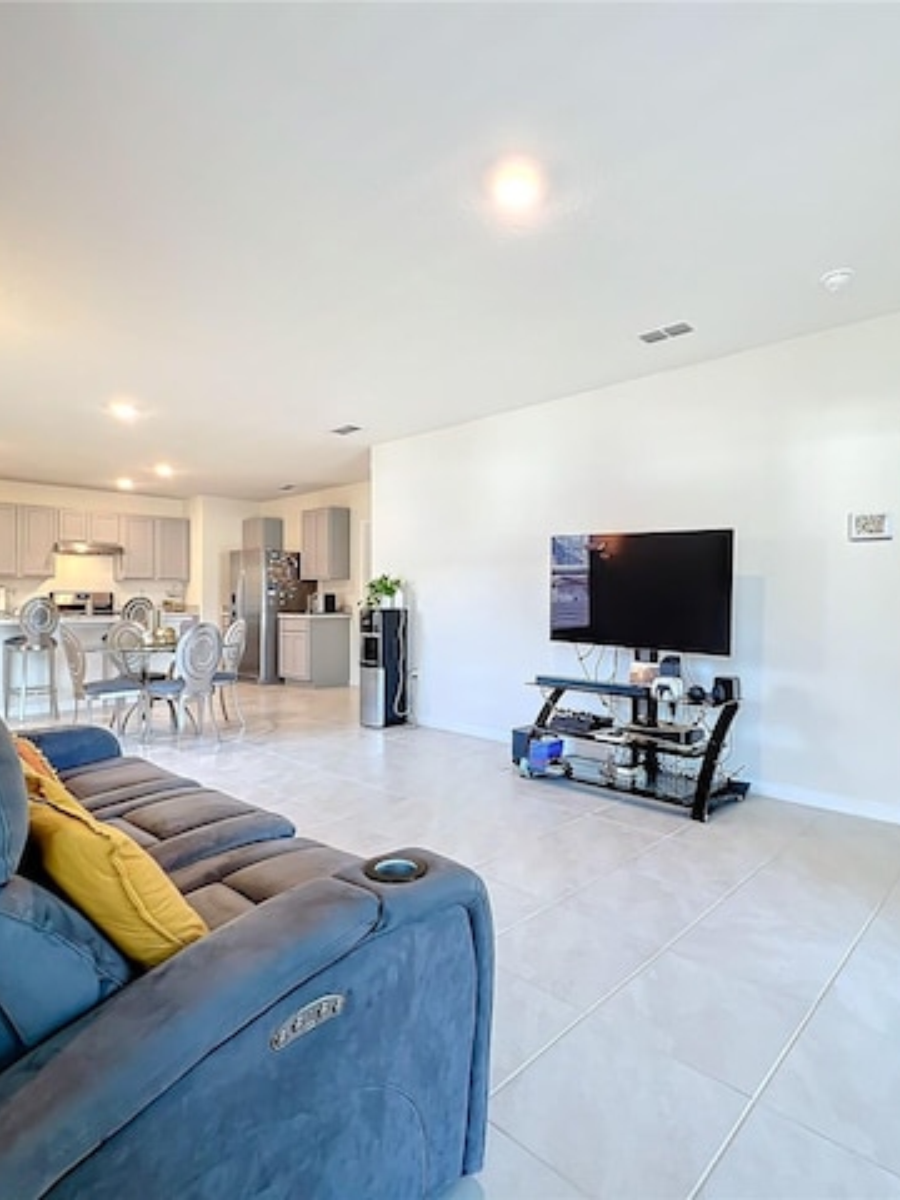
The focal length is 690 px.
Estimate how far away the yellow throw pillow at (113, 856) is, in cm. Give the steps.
Edge pixels: (16, 751), (207, 934)
Real size ~ 42.3 cm
Size in pixels = sqrt((207 - 16)**2 + (934 - 751)**2) = 265 px
Distance = focal length * real size / size in pixels = 690 * 42.3 / 265 = 110.1 cm
